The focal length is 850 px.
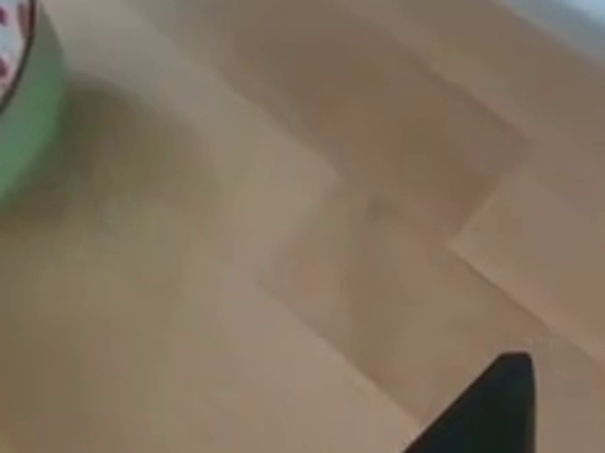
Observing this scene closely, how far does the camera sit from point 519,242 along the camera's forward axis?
25.2 cm

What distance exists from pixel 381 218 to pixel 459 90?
53 millimetres

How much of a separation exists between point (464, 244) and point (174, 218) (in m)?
0.105

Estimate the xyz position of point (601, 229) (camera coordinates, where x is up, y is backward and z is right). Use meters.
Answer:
(0.000, -0.244, 0.089)

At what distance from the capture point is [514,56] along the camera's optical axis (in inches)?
11.25

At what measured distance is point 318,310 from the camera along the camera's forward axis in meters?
0.269

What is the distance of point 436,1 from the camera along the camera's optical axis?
1.020ft

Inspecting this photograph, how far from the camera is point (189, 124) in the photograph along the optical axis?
1.076 ft

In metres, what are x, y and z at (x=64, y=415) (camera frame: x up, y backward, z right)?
(-0.060, -0.290, -0.073)

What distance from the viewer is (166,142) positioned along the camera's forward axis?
32.8 centimetres

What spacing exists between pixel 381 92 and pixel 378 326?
0.087 metres

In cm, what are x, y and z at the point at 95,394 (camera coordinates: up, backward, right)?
(-5.3, -28.9, -6.3)

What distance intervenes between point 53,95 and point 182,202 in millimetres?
79

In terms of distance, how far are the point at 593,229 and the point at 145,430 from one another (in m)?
0.149

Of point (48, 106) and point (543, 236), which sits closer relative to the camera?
point (543, 236)

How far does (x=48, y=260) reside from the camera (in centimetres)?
32.4

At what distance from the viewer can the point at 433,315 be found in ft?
0.829

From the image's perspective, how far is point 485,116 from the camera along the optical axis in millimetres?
278

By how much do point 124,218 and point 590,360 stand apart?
17.1 centimetres
